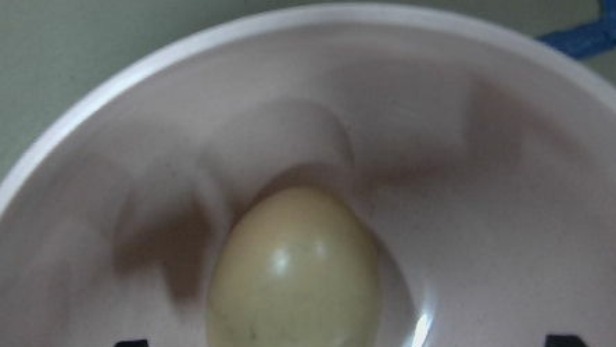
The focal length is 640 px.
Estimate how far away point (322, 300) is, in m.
0.149
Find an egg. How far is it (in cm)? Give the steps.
Pixel: (293, 310)
Endpoints: (207, 306), (379, 306)
Apparent span = 379 - 207 = 172 px
Real span ≈ 4.2 cm
Depth = focal length × real span / apparent span = 640 × 4.2 / 172 = 15.6 cm
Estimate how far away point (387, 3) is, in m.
0.176
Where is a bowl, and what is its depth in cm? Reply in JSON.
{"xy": [530, 206], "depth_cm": 16.6}
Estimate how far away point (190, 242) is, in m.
0.173
